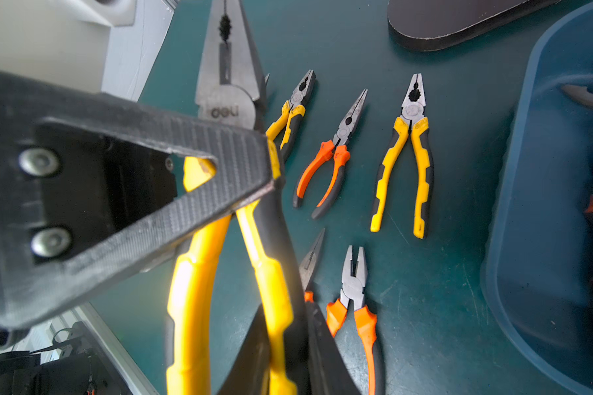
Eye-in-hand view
### The long-nosed yellow-and-black pliers near column 411, row 122, left of the hand or right of it?
right

### How far above or below the gripper's pointing line is the long-nosed yellow-and-black pliers near column 411, row 122 in the wrist camera image in centimeters? No need to be exact.
up 4 cm

### How far is it, along the gripper's heading, from the fingertips to the long-nosed yellow-and-black pliers near column 411, row 122 in centimeters? No need to be exact.
about 19 cm

